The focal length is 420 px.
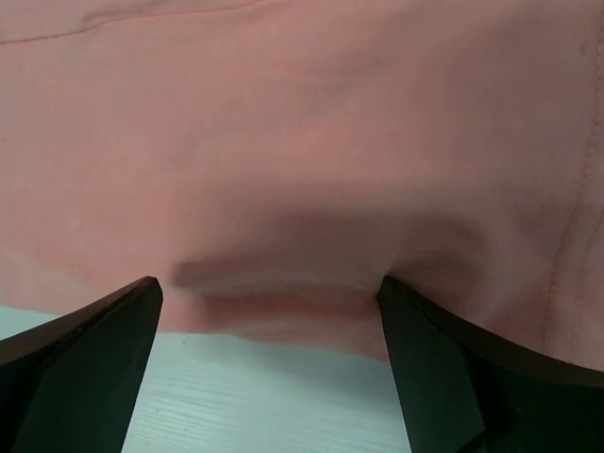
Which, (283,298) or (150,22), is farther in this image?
(283,298)

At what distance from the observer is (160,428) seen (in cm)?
22.5

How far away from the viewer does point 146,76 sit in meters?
0.144

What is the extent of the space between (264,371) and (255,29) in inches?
5.39

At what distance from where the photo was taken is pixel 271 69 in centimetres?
13.1

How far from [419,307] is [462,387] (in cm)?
3.2

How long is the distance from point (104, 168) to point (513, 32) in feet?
0.480

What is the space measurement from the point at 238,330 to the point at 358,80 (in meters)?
0.111

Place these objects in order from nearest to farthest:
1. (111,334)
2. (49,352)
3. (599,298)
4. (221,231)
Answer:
(49,352) < (111,334) < (599,298) < (221,231)

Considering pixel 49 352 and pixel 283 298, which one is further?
pixel 283 298

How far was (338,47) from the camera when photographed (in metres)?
0.123

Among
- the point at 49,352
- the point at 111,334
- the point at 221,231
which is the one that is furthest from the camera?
the point at 221,231

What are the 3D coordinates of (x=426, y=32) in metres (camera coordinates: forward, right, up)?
(0.115, 0.034, 0.053)

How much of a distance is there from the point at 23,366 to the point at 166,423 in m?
0.175

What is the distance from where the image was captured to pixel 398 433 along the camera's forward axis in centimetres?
17.5

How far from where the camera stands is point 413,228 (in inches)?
5.34

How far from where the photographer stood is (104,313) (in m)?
0.104

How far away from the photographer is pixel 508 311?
139 mm

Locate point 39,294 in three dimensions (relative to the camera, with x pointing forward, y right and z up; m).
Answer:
(0.208, -0.136, -0.035)

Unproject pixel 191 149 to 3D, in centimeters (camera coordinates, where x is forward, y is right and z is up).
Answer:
(15.0, -4.0, 2.8)

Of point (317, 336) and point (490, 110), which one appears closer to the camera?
point (490, 110)

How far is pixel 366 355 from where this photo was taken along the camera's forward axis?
0.163 meters

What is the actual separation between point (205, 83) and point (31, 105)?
80 mm
